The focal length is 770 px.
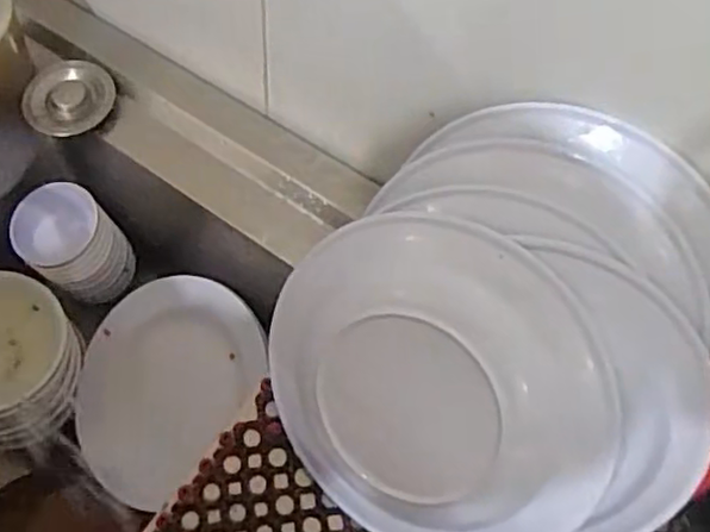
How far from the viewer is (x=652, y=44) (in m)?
0.422

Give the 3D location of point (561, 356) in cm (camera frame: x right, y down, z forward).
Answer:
(11.6, 5.1, 46.3)

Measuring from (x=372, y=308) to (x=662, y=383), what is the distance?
165 millimetres

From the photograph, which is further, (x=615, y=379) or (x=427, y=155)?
(x=427, y=155)

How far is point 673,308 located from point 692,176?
0.078 metres

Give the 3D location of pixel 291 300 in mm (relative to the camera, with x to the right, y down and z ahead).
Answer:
(-44, 23, 521)

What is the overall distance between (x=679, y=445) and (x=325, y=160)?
1.136 feet

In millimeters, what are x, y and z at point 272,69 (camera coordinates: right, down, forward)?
(-71, -170, 651)

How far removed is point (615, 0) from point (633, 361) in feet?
0.645

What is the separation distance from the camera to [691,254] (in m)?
0.460

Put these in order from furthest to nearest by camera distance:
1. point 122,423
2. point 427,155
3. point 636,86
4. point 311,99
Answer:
point 122,423, point 311,99, point 427,155, point 636,86

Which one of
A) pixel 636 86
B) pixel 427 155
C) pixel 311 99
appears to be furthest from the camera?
pixel 311 99

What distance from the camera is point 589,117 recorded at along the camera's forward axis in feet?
1.537

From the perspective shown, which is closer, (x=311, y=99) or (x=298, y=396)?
(x=298, y=396)

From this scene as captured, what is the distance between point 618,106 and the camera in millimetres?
460

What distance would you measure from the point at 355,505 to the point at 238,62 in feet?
1.257

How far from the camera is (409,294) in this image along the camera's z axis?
0.477 m

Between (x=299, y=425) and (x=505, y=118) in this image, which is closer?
(x=505, y=118)

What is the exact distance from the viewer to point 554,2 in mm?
431

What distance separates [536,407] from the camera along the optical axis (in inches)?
18.40

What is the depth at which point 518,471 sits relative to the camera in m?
0.467

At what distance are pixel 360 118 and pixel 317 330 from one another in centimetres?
20.1

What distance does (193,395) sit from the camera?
2.718ft
